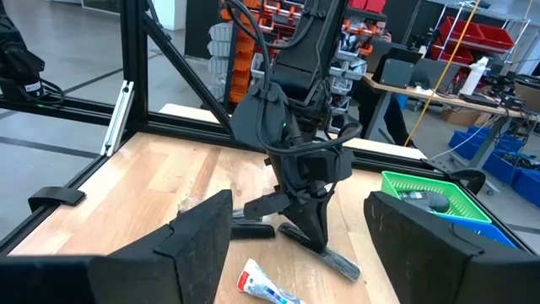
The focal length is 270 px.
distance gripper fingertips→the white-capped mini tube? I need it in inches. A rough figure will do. Around 9 in.
